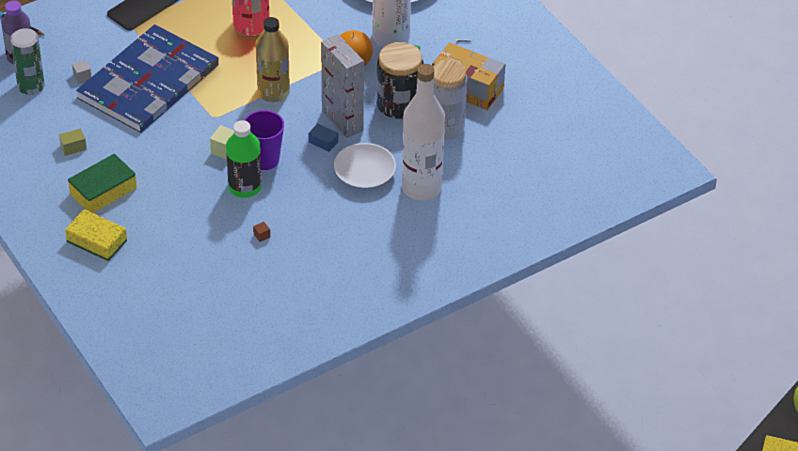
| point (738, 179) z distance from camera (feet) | 17 |
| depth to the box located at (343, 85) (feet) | 14 |
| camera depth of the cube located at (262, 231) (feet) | 13 |
